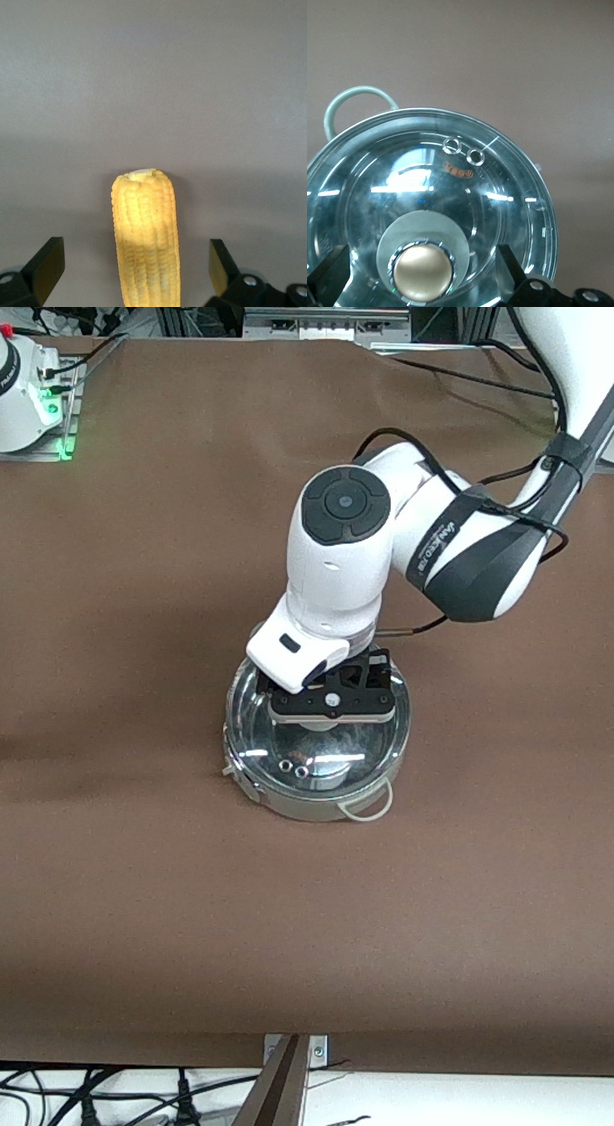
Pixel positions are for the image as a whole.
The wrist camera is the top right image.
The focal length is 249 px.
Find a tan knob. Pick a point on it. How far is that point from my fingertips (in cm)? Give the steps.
Where the fingertips would meet: pixel (423, 249), depth ~ 16.4 cm
Tan knob: pixel (422, 273), depth ~ 16.1 cm
Forward = object depth - fingertip depth = 16.1 - 16.4 = -0.3 cm
Right of the fingertips ~ 0.0 cm
Down from the fingertips ~ 1.4 cm
Distance = sqrt(forward**2 + right**2 + down**2) = sqrt((-0.3)**2 + 0.0**2 + 1.4**2) = 1.4 cm
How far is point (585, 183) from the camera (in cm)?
36.6
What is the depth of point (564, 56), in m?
0.366
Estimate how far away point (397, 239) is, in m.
0.179
